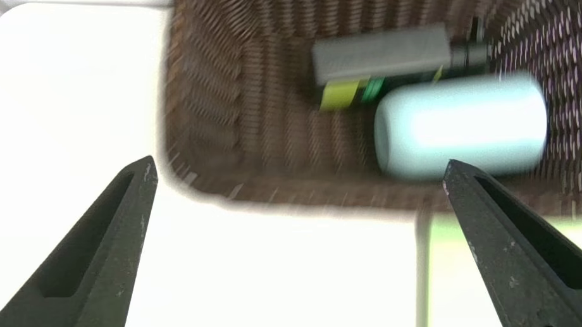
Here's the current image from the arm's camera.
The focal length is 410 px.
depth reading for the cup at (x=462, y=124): 300 mm
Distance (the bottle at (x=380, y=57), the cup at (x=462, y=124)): 77 mm
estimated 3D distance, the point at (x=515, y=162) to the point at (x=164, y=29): 340 mm
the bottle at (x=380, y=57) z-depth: 315 mm
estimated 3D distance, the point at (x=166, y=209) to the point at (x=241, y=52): 161 mm
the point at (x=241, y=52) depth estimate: 384 mm
